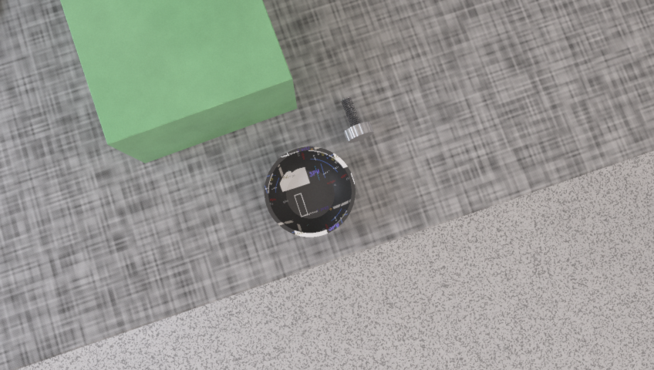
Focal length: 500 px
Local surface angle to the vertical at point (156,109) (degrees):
90°
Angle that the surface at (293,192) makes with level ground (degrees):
0°
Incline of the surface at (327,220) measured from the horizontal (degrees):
53°
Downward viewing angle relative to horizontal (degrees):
83°
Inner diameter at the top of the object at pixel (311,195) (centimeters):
8.0 centimeters
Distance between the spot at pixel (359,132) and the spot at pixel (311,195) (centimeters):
7.9 centimeters
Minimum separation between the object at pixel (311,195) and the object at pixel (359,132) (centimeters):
2.5 centimeters
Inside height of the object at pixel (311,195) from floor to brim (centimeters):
2.7 centimeters
